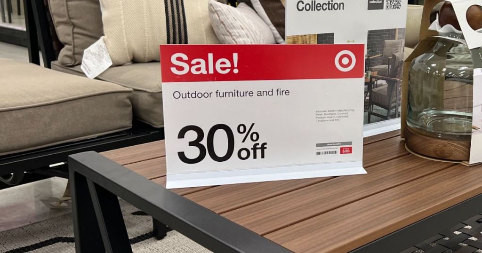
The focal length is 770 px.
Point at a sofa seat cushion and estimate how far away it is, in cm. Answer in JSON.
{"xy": [136, 82], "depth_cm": 214.0}
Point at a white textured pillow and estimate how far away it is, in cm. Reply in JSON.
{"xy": [257, 23], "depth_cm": 242.4}
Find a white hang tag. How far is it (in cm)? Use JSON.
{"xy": [96, 59], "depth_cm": 230.0}
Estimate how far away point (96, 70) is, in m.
2.284
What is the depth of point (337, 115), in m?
1.374
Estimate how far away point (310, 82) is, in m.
1.356
